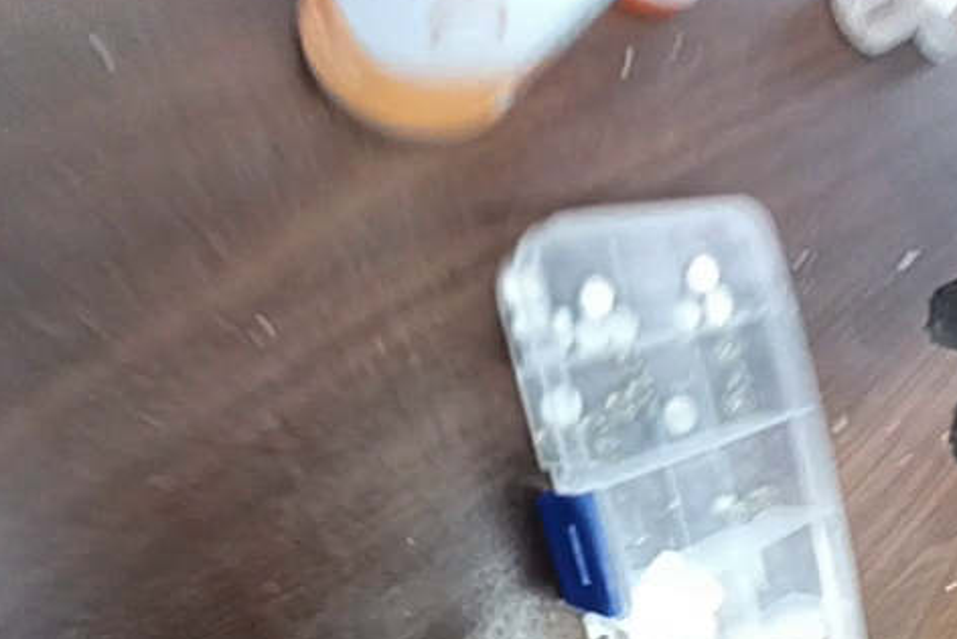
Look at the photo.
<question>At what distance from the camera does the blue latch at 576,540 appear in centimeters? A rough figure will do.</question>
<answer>about 13cm</answer>
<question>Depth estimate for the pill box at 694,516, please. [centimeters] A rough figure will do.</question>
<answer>about 15cm</answer>
